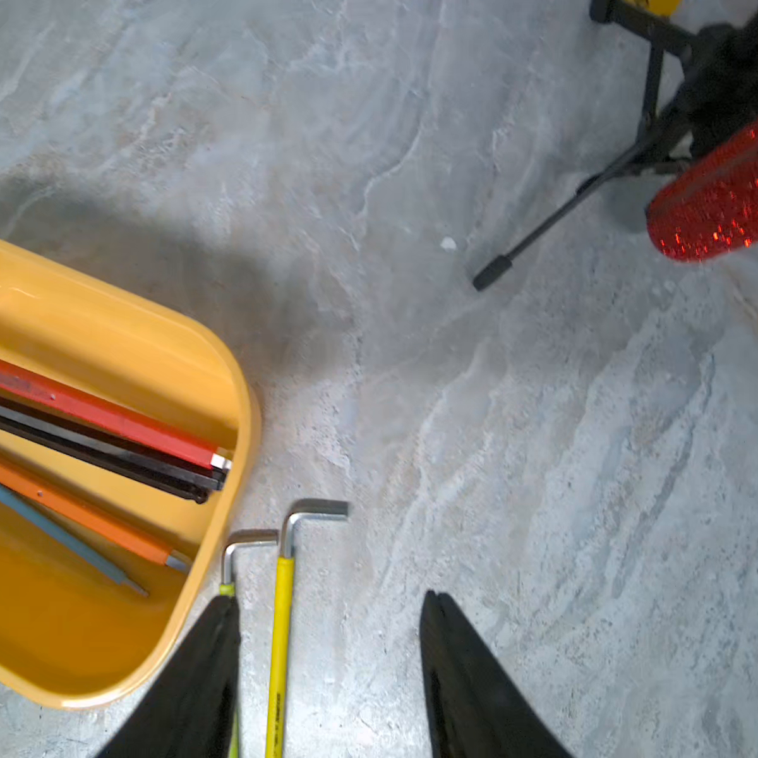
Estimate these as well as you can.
Lateral offset, tool tip to the hex key seen at (61,427)? Reply in plain English.
Estimate: 14.9 centimeters to the left.
I need the approach-axis distance from the fingertips to the hex key seen at (61,427). Reply in plain English.
Estimated 14.2 centimeters.
